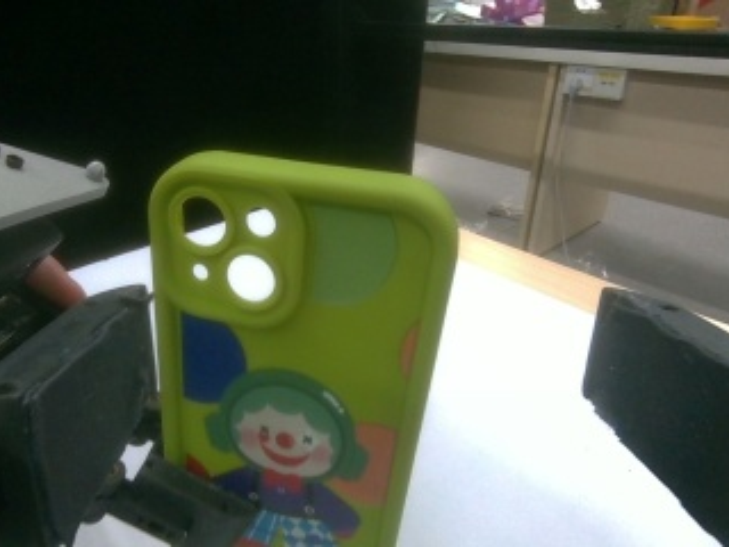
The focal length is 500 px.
The surface at (242, 461) and the surface at (208, 317): distance?
1. 6 in
2. 2 in
3. 3 in
Answer: 2
How far from the camera would you say the surface at (190, 290) is?
1. 2 in
2. 3 in
3. 5 in
Answer: 3
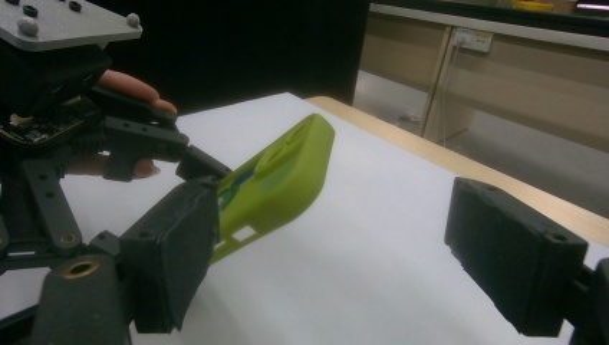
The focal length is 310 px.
The surface at (43, 40) and the surface at (410, 183): distance?
1. 14 in
2. 4 in
3. 7 in
4. 2 in
Answer: 1
How far from the camera would you say the surface at (369, 270) is?
1. 22 in
2. 10 in
Answer: 2
